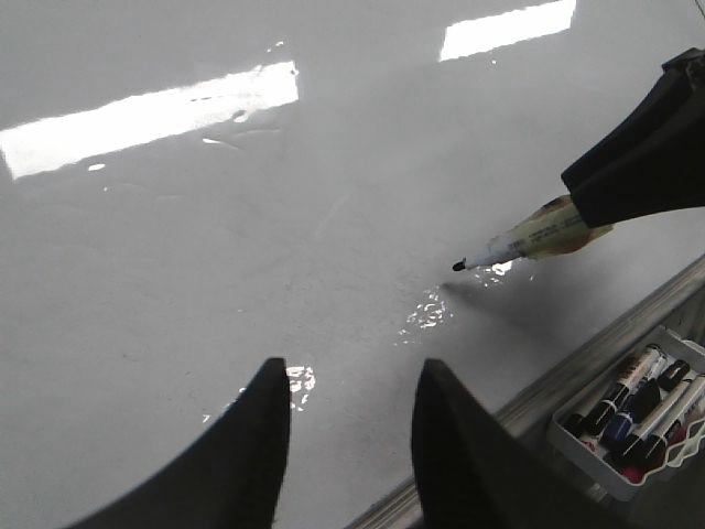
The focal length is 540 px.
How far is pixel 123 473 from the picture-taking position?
223 mm

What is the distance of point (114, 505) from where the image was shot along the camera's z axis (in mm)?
64

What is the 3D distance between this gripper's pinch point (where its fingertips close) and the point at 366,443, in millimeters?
170

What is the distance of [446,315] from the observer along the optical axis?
315 millimetres

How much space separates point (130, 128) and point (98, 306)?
0.09m

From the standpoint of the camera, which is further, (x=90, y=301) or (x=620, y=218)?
(x=620, y=218)

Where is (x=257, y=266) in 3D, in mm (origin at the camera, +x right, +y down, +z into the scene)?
(-48, 12, 272)

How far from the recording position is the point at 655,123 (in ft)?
0.85

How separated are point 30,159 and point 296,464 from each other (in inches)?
7.14

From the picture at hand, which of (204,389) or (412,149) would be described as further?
(412,149)

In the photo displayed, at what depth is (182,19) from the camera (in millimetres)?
290

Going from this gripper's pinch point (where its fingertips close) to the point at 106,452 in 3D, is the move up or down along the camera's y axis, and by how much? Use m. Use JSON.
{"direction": "down", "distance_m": 0.052}

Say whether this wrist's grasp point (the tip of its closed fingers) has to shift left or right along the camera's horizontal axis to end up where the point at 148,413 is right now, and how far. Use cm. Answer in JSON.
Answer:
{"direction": "left", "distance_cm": 8.7}

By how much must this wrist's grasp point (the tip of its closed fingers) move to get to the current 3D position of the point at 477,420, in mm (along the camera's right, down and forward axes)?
(20, -4, -28)

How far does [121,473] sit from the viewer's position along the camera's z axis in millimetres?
223

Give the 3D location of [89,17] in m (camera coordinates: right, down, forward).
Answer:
(-0.129, -0.110, 0.269)

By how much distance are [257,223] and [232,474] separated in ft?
0.70

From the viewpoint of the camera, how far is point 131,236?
9.79 inches

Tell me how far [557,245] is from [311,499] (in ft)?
0.57

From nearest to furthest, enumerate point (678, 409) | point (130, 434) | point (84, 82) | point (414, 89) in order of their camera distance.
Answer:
1. point (130, 434)
2. point (84, 82)
3. point (414, 89)
4. point (678, 409)

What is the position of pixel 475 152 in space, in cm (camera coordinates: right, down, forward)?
(8.1, -6.0, 36.0)

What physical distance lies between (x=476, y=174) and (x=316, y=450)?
0.648 feet

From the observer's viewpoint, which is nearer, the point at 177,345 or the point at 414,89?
the point at 177,345

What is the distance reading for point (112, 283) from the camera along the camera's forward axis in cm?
24.0

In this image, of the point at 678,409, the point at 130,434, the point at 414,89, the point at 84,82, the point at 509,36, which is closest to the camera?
the point at 130,434

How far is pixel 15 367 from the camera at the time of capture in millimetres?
216

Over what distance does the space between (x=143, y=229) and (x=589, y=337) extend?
0.934 ft
